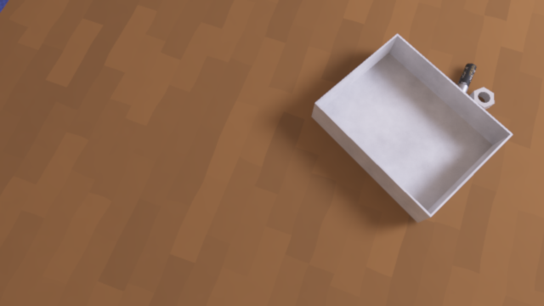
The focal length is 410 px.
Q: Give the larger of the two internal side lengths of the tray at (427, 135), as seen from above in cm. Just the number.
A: 18
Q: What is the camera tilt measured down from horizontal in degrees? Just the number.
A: 72
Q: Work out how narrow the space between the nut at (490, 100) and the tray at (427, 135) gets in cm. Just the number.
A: 2
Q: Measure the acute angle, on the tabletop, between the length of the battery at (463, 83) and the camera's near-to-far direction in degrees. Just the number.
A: 26
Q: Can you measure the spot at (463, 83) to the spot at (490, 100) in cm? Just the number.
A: 4
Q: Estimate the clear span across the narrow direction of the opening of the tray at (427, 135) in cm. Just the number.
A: 14
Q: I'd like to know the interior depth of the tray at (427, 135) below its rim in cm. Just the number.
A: 4
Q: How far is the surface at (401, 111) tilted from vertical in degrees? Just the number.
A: 90
